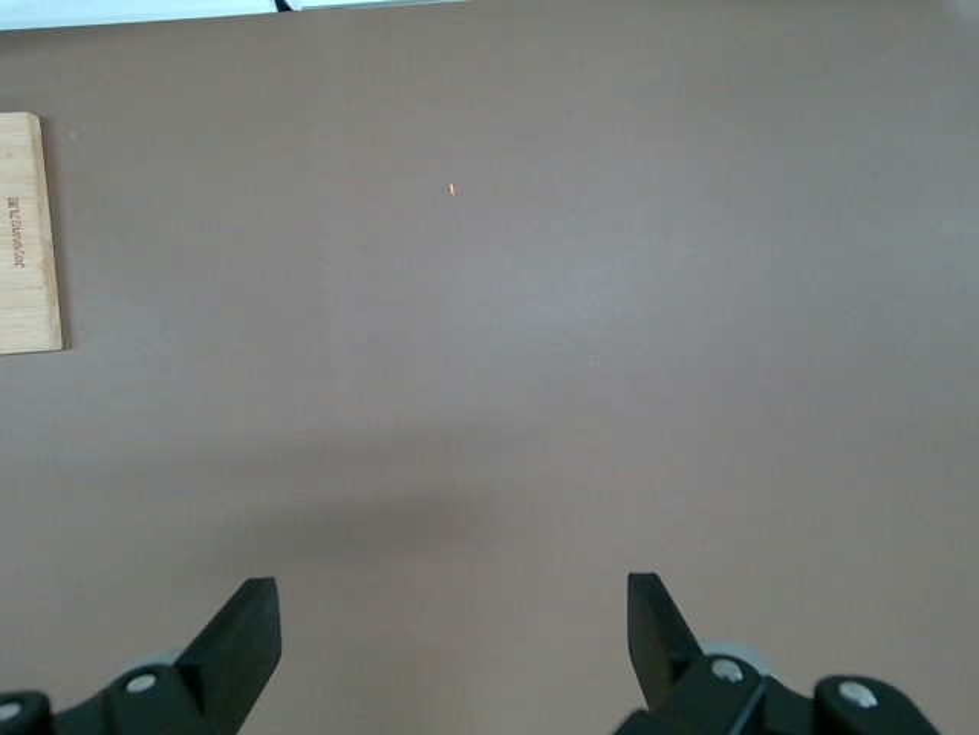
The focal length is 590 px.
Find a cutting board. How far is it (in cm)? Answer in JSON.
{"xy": [28, 287], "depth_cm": 59.0}
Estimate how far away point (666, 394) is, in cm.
61.9
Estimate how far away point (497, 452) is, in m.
0.618
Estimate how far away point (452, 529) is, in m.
0.619
